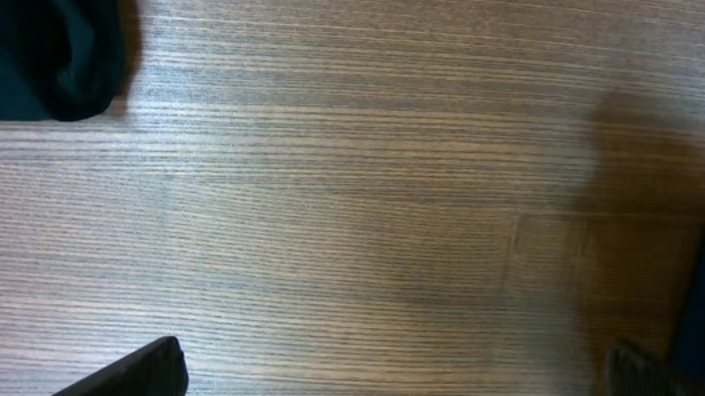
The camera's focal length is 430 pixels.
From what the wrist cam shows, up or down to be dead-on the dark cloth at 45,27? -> up
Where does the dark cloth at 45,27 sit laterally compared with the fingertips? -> 126 mm to the left
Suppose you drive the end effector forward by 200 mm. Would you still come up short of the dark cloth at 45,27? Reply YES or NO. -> NO
